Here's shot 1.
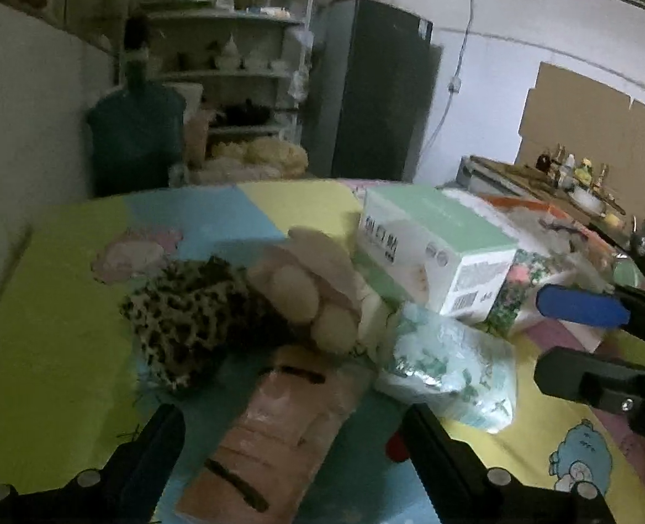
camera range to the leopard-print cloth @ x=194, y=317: 148 millimeters
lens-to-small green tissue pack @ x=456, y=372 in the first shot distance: 145 millimeters
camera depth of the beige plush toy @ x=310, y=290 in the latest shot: 147 millimeters
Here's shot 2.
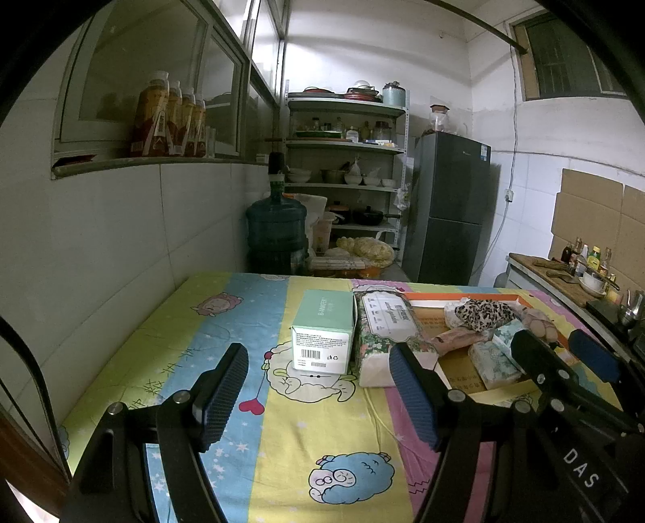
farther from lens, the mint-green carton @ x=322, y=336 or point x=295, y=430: the mint-green carton @ x=322, y=336
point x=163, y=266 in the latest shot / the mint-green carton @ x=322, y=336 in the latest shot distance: 372 millimeters
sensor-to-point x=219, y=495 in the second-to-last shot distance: 89 millimeters
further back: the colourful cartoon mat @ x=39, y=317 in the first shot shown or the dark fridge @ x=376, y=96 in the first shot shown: the dark fridge
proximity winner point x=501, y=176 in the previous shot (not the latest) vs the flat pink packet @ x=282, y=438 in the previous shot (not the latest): the flat pink packet @ x=282, y=438 in the previous shot (not the latest)
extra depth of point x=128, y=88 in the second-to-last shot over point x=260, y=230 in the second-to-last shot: 393 millimeters
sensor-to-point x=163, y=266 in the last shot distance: 427 millimeters
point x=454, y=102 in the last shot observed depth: 1788 millimeters
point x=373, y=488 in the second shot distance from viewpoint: 150 millimeters
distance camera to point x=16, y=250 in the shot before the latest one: 231 millimeters
